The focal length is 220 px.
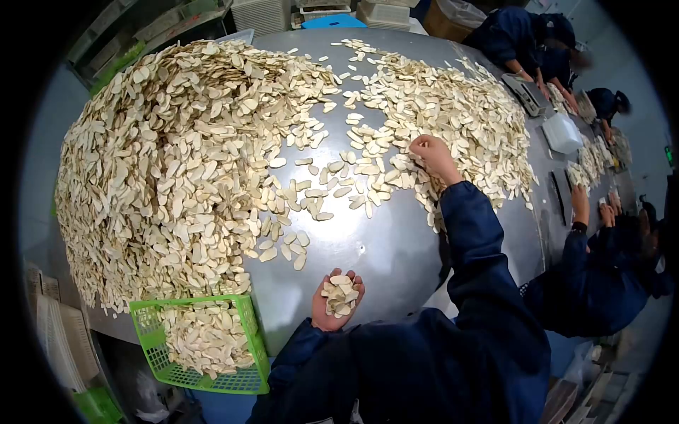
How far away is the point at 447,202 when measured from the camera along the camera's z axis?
1.333 ft

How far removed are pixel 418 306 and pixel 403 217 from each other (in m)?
0.207

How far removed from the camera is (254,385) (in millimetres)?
329

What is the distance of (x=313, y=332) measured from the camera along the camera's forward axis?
15.18 inches

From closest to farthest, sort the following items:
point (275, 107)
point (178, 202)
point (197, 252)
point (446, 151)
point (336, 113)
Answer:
point (178, 202) → point (197, 252) → point (446, 151) → point (275, 107) → point (336, 113)

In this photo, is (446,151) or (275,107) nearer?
(446,151)

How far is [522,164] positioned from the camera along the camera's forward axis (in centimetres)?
56.8

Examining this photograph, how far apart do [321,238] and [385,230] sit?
14.1 centimetres

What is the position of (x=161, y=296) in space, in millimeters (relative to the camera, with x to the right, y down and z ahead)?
(-484, 183, 374)

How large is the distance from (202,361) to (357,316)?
0.376 metres

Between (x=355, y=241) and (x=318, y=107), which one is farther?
(x=318, y=107)

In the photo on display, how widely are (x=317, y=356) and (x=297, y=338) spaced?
0.059 metres

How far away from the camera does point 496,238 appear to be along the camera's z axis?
1.170 feet

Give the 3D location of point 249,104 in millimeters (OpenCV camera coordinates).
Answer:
(-229, -272, 398)

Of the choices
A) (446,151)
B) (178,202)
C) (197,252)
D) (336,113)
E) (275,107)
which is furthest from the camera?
(336,113)

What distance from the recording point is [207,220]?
0.340 metres

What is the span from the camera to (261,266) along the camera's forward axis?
0.445 metres

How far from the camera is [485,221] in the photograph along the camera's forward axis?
1.181 ft

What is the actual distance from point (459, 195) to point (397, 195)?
0.156 m

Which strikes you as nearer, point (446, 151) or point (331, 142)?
point (446, 151)

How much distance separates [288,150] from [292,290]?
32.5cm

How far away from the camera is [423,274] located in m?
0.469

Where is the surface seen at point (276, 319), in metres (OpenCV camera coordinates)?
(-0.163, 0.206, 0.424)
